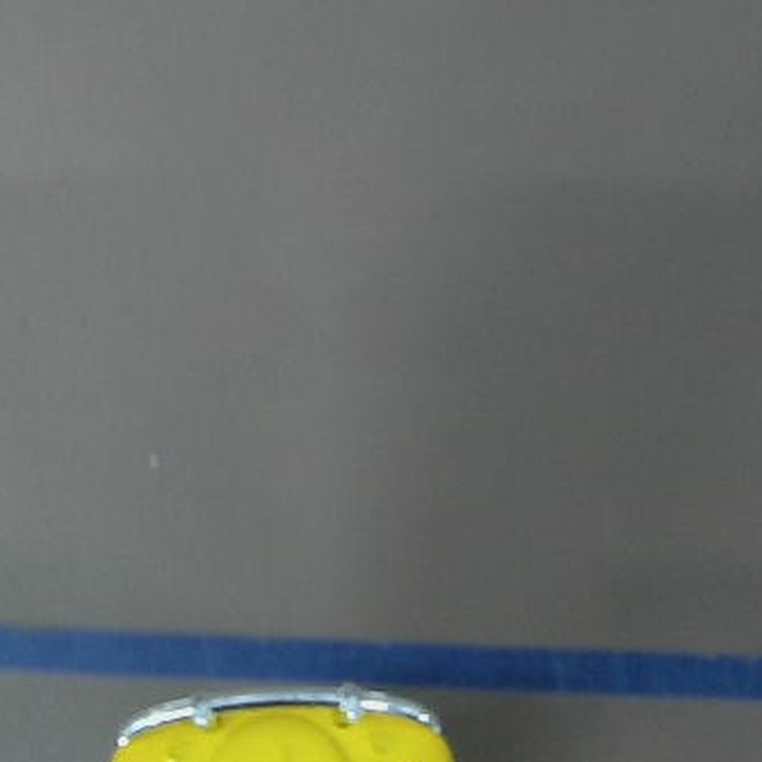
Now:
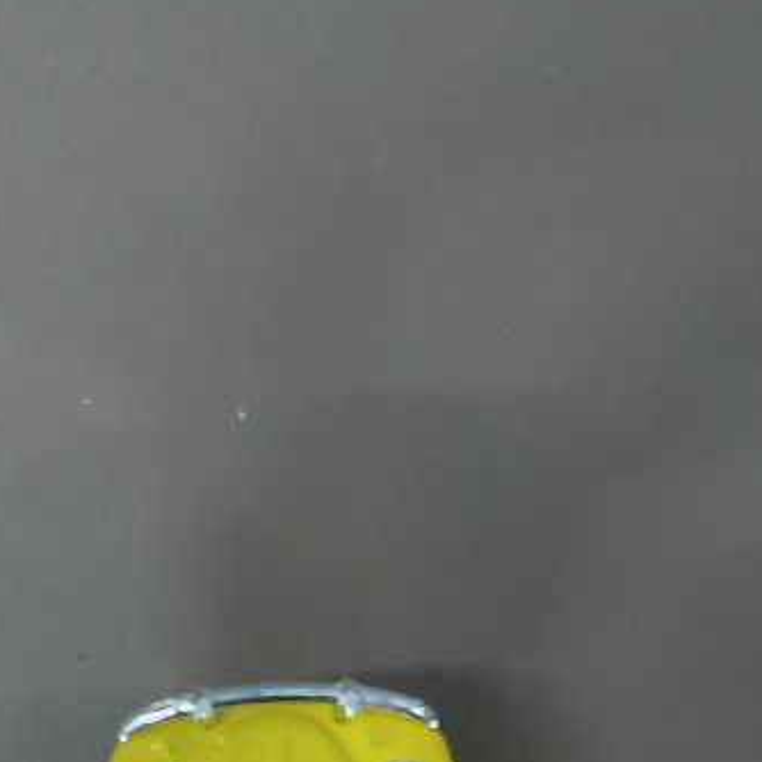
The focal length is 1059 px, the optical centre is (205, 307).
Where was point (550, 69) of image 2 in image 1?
out of view
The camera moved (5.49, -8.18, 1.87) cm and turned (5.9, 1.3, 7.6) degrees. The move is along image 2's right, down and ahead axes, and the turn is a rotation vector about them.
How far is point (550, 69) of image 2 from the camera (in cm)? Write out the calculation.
In image 1: out of view, so can't triangulate
Depth: about 16.5 cm
